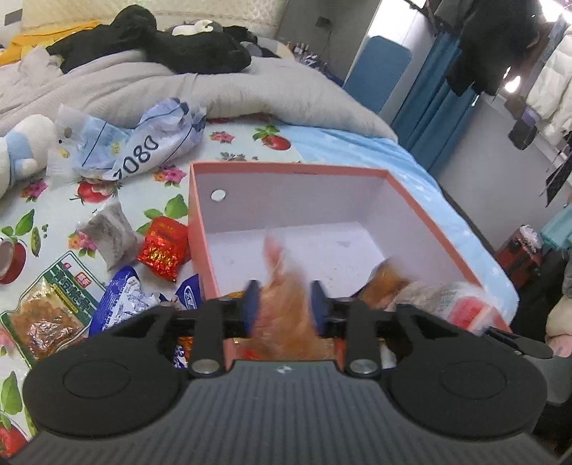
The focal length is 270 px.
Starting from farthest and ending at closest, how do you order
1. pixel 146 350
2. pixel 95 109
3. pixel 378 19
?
pixel 378 19 > pixel 95 109 > pixel 146 350

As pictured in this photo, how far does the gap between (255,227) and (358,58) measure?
1.668 m

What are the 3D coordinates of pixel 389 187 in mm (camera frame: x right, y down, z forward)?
(169, -61, 408)

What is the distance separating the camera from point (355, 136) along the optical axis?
2.407 feet

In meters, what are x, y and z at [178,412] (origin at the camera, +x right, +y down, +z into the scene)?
(-0.022, 0.039, 0.042)

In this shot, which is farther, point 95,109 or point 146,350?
point 95,109

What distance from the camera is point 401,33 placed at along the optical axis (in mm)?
1437

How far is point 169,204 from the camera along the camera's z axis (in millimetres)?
379

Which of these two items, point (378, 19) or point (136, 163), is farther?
point (378, 19)

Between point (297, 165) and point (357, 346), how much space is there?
292 mm

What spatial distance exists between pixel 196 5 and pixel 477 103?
7.024 feet

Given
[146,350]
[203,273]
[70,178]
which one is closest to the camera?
[146,350]

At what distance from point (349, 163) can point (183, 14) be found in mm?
1506

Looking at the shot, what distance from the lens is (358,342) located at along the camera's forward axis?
0.234 feet

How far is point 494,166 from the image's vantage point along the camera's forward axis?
5.168 feet

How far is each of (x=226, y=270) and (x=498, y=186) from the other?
216.5cm

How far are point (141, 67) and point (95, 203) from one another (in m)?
0.407

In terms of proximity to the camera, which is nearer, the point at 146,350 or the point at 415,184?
the point at 146,350

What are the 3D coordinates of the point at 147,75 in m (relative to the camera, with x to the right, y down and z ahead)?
(-0.328, -0.356, 0.504)

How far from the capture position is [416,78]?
184.8cm

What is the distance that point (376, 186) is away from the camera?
0.422 meters

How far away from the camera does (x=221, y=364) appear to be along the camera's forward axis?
0.061 m

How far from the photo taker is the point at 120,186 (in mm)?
365
